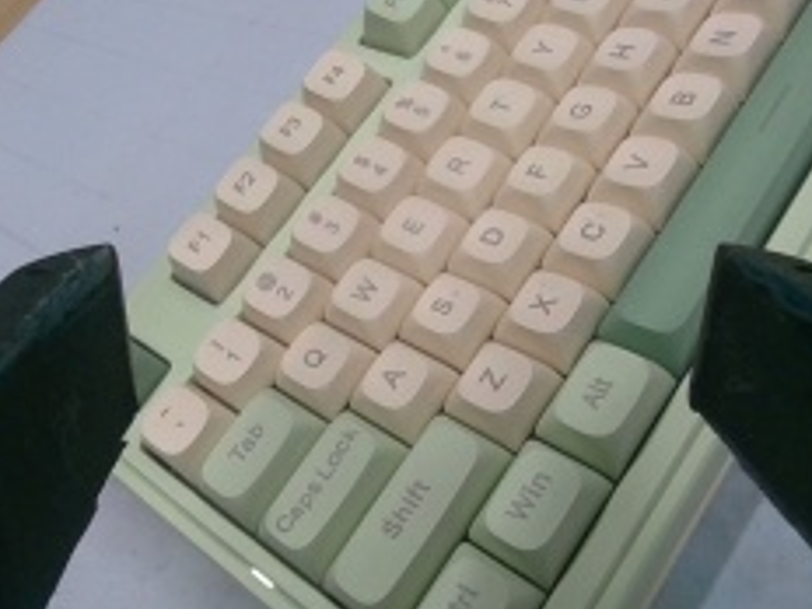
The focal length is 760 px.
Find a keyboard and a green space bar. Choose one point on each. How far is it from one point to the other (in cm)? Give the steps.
Keyboard: pixel (607, 96), depth ≈ 17.1 cm
Green space bar: pixel (747, 180), depth ≈ 15.0 cm
Offset in the image plane ≈ 3.2 cm
Depth offset = 17.1 − 15.0 = 2.1 cm
Distance = √(offset in the image plane² + depth offset²) = √(3.2² + 2.1²) = 3.8 cm
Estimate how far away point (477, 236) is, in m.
0.166
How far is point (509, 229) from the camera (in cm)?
16.4
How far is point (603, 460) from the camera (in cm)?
13.8
